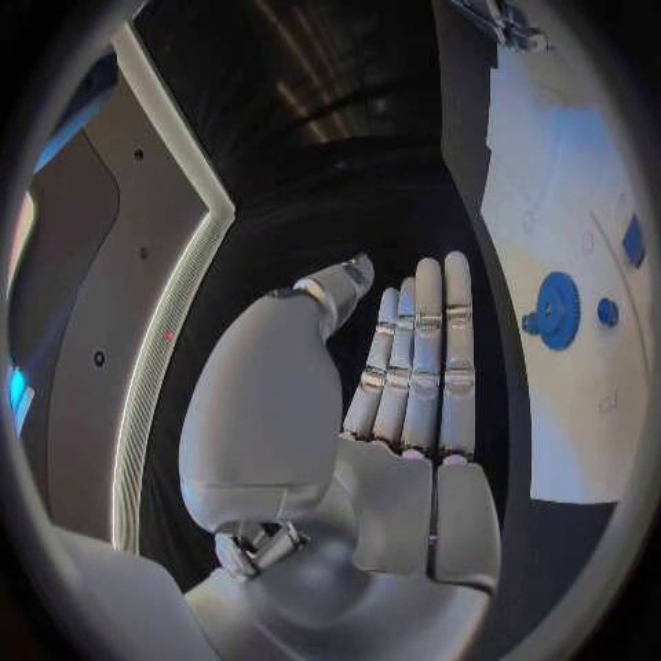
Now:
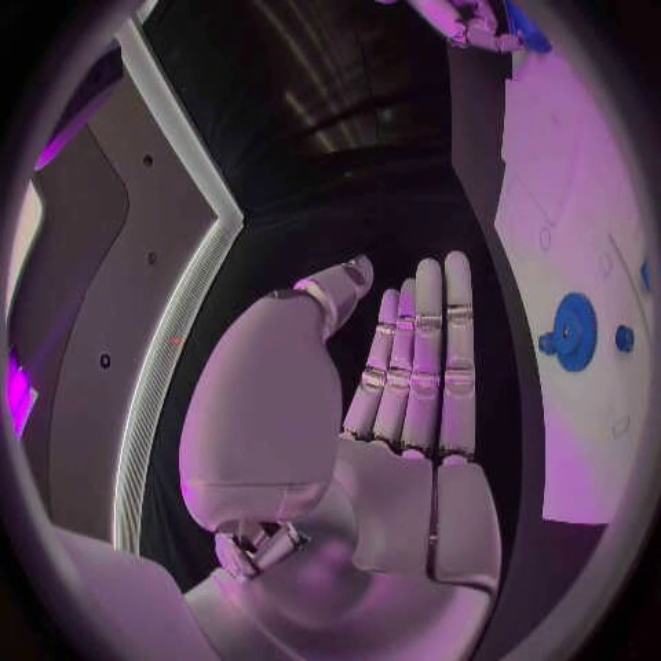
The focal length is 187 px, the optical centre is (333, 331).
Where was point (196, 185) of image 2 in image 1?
[187, 178]
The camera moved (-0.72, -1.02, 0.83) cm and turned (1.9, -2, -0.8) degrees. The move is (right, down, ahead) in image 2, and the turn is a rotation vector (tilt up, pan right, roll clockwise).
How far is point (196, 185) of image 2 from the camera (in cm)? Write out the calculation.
Same point in image 1: (187, 178)
Lens distortion: too large to triangulate
Depth by eye: about 127.2 cm
